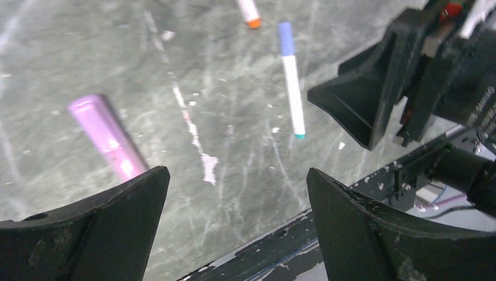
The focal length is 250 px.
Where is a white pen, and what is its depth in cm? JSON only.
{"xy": [293, 88], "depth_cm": 26.9}
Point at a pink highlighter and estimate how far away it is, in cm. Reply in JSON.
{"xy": [107, 137], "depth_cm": 19.7}
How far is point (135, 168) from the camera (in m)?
0.22
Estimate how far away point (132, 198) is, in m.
0.10
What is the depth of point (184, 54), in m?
0.21
